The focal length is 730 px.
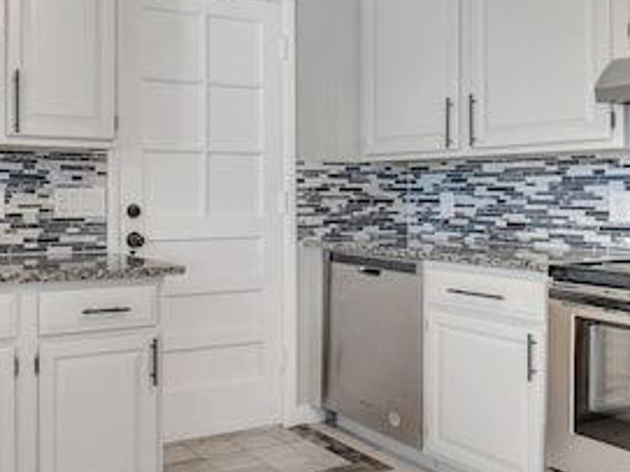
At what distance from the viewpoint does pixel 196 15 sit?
321 cm

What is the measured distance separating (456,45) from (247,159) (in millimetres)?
1040

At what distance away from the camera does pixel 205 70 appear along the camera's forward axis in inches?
129

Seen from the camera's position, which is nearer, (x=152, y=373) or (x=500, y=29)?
(x=152, y=373)

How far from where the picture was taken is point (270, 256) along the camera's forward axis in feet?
11.6

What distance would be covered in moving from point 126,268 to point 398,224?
197 centimetres

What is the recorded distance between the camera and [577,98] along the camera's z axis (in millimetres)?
2897

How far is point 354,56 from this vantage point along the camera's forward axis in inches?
149

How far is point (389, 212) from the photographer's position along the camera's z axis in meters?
4.00

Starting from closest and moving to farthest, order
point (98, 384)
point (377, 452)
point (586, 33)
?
point (98, 384) → point (586, 33) → point (377, 452)

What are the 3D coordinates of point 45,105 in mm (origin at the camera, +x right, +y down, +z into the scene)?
(-958, -464, 2434)

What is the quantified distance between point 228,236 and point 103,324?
114cm

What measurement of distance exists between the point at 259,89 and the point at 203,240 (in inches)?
30.6

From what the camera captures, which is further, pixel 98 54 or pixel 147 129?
pixel 147 129

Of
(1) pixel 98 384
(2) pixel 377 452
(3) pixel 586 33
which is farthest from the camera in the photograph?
(2) pixel 377 452

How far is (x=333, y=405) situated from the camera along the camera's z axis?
3605mm

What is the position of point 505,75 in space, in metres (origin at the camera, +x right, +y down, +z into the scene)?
(0.74, -0.66, 3.13)

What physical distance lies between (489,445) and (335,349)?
89cm

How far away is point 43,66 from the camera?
2417mm

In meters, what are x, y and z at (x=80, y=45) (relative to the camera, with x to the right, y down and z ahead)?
(-0.85, -0.70, 2.50)

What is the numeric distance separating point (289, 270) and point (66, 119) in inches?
57.4

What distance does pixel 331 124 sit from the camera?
3.71 meters

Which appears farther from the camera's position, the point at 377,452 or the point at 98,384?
the point at 377,452
